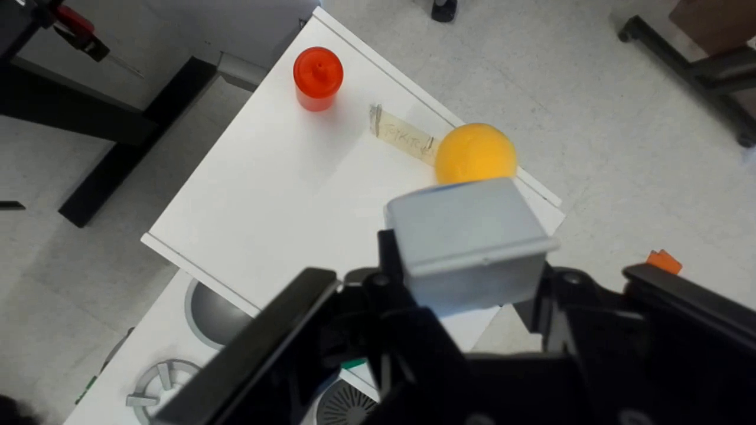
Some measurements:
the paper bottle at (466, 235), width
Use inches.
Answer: I'd say 1.8in.
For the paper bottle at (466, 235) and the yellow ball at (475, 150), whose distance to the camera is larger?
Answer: The yellow ball is further.
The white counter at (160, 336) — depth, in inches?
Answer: The depth is 29.4in.
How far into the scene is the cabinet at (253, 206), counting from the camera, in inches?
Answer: I'd estimate 15.1in.
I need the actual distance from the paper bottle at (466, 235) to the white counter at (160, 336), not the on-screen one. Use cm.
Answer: Roughly 75.7cm.
